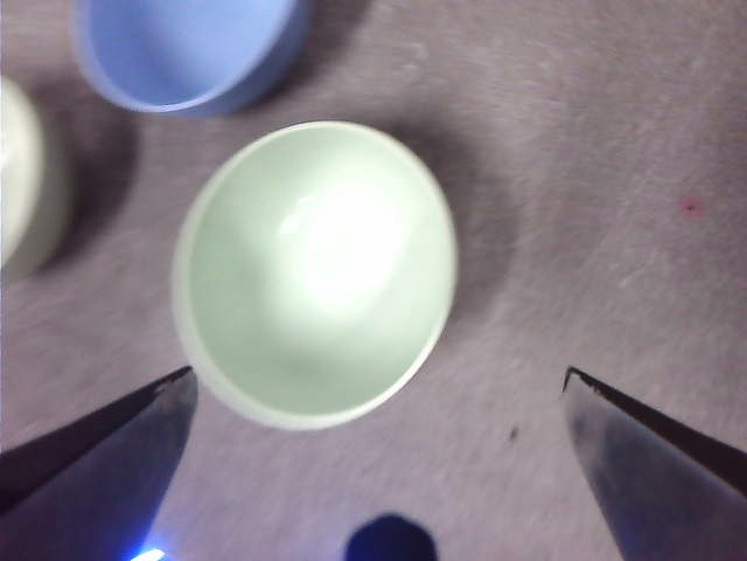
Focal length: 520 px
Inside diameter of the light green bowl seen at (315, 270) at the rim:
13.1 cm
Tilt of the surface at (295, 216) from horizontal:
37 deg
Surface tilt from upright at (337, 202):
59 deg
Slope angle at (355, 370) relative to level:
53 deg
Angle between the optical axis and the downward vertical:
18 deg
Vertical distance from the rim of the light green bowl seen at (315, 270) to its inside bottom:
5.3 cm
